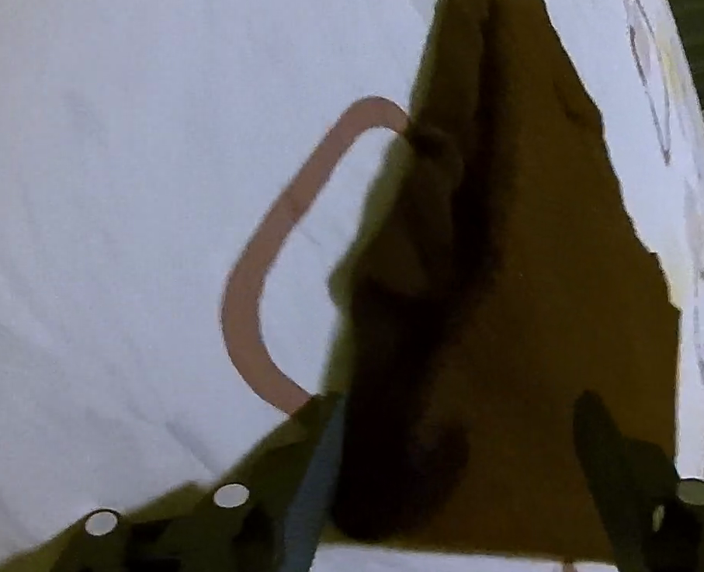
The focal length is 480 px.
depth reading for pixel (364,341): 127 mm
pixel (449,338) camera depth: 141 mm
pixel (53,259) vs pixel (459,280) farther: pixel (459,280)
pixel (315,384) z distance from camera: 116 mm
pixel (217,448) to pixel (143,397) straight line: 20 mm
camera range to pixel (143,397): 86 mm
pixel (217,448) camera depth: 96 mm
